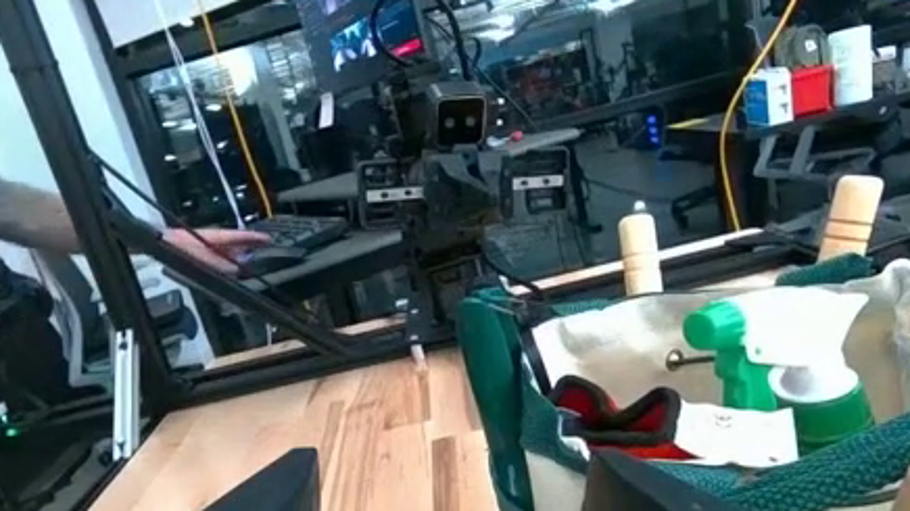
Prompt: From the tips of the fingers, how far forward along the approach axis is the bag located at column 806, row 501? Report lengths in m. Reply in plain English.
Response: The bag located at column 806, row 501 lies ahead of the gripper tips, along the gripper axis, by 0.045 m.

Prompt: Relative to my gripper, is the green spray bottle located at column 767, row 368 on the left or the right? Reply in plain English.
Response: Horizontally, the green spray bottle located at column 767, row 368 is offset from the gripper to the right.

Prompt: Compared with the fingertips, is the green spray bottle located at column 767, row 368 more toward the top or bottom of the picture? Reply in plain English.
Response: The green spray bottle located at column 767, row 368 is nearer the top of the picture than the fingertips.

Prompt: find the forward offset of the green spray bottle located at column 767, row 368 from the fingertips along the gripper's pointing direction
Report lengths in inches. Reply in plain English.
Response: The approach depth from the fingertips to the green spray bottle located at column 767, row 368 is about 4.5 in.

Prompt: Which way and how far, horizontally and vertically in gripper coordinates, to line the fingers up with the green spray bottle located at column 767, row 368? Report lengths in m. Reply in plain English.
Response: The in-plane displacement from the gripper axis to the green spray bottle located at column 767, row 368 amounts to 0.112 m right and 0.027 m down.

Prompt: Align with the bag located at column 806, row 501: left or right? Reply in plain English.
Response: Relative to the end effector, the bag located at column 806, row 501 falls on the right.

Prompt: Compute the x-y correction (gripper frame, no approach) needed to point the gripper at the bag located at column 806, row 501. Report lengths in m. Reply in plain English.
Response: The alignment correction needed for the bag located at column 806, row 501 in the end effector's frame is 0.088 m right and 0.034 m down.

